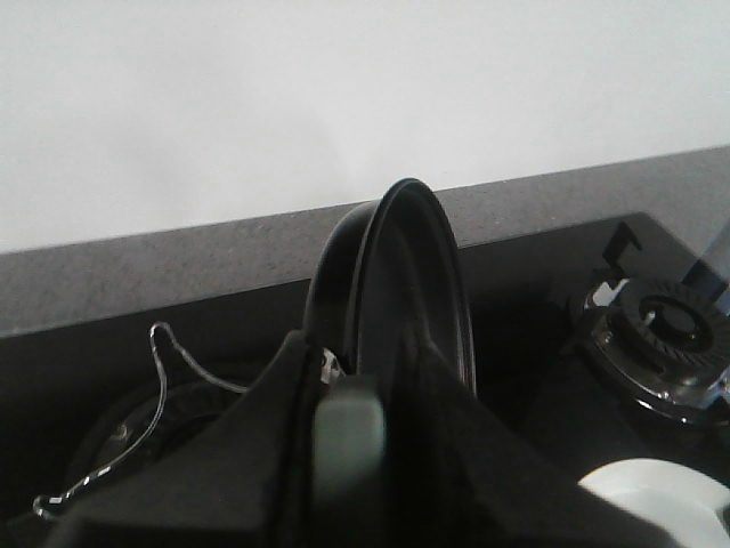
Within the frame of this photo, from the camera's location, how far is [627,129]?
30.00 inches

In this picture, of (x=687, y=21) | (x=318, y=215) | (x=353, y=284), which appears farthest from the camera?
(x=687, y=21)

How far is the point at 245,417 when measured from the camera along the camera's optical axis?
8.4 cm

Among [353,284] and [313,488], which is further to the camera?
[353,284]

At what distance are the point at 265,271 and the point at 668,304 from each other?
0.396 meters

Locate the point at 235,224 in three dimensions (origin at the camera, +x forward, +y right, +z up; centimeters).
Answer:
(58.3, -13.6, 2.5)

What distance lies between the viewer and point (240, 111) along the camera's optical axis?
499 mm

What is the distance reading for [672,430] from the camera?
478 mm

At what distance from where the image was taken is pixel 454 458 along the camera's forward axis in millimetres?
76

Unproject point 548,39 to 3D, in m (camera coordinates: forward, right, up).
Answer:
(0.589, 0.190, 0.219)

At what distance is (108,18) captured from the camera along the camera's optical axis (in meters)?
0.406

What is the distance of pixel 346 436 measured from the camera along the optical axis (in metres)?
0.092

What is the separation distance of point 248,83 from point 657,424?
456 millimetres

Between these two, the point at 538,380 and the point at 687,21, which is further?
the point at 687,21

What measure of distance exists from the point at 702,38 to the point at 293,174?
535mm

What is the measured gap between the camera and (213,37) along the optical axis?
44.5 cm

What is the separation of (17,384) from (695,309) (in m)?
0.593

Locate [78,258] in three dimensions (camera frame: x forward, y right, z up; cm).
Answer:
(51.4, -26.3, -0.9)

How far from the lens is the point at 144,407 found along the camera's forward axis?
1.306 feet

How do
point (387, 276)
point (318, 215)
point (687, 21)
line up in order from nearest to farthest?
point (387, 276) < point (318, 215) < point (687, 21)

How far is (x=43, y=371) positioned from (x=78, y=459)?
0.093 meters

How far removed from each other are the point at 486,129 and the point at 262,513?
24.75 inches

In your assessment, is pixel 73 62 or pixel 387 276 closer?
pixel 387 276
